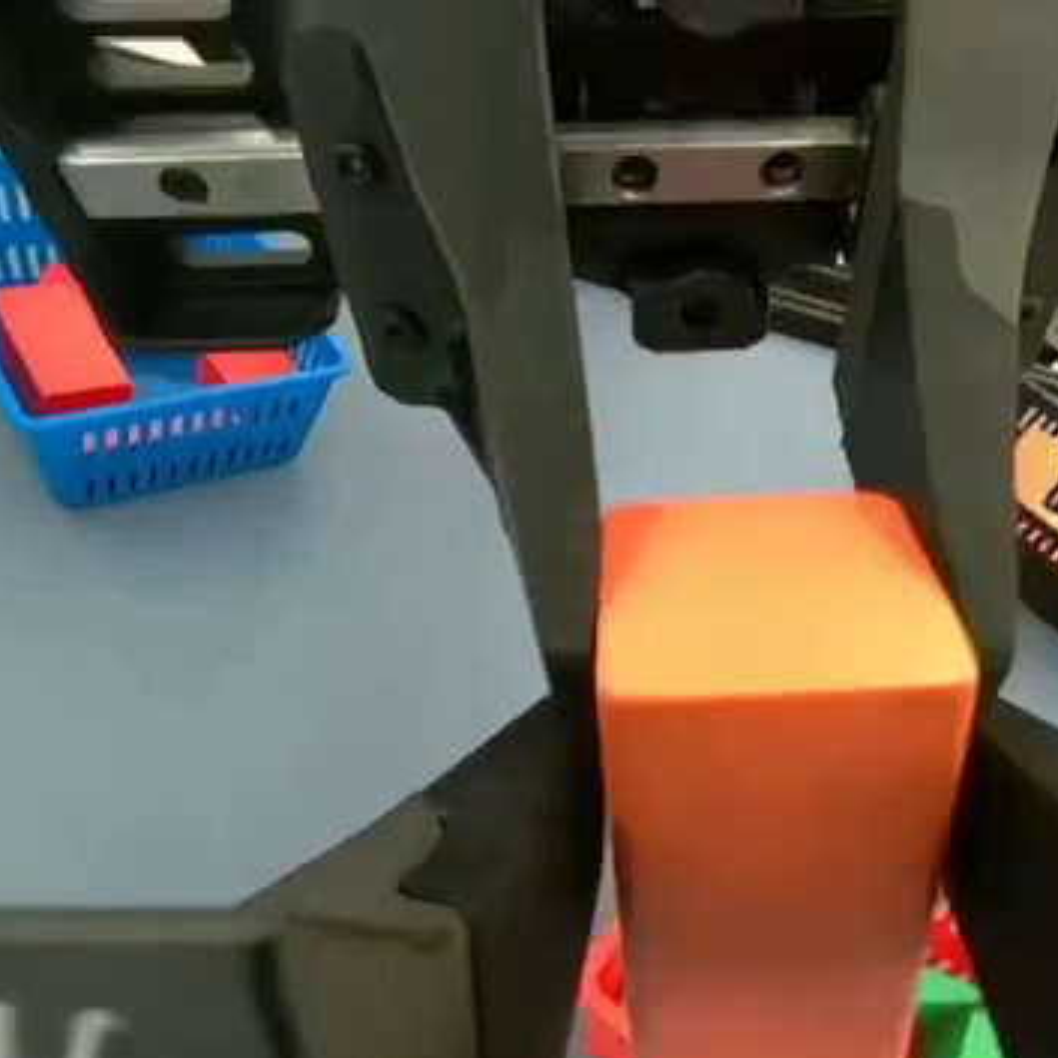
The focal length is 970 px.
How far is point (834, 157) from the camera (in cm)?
12.9
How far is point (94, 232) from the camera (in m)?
0.14
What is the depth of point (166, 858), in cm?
27.7
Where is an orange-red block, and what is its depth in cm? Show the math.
Position in the image: (786, 657)
Edge pixels: (606, 786), (954, 786)
Apparent size = 954 - 606 = 348 px
Physical size ~ 3.0 cm
Depth = focal length * physical size / apparent size = 970 * 3.0 / 348 = 8.4 cm
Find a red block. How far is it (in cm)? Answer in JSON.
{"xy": [67, 373], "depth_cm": 33.5}
